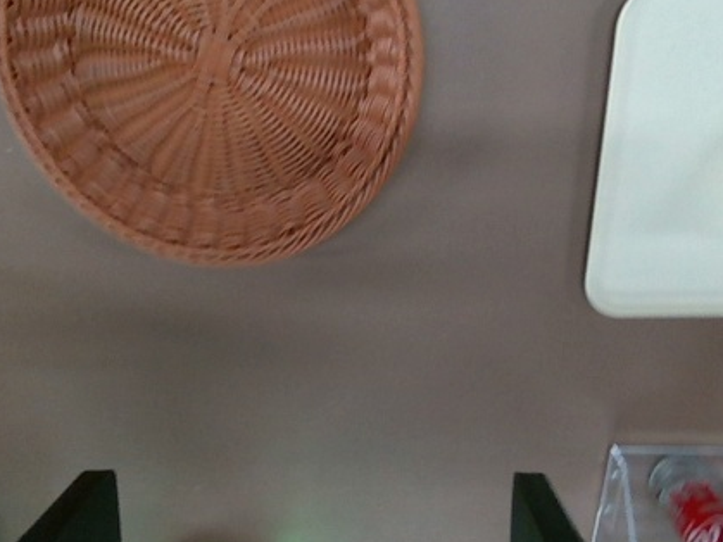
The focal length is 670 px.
Input: Taking 40 in as the threshold, is pixel (480, 283) beyond it from the camera? (Y/N)
Output: N
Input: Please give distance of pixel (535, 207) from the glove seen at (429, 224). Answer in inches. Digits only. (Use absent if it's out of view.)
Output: absent
Input: Can the camera see the basket right now? (Y/N)
Output: Y
Input: what is distance of the tray seen at (694, 138) to the camera
Answer in inches. Digits only. (Use absent if it's out of view.)
Output: 20.3
Input: Would you say pixel (666, 144) sits under 40 in away from the camera? (Y/N)
Output: Y
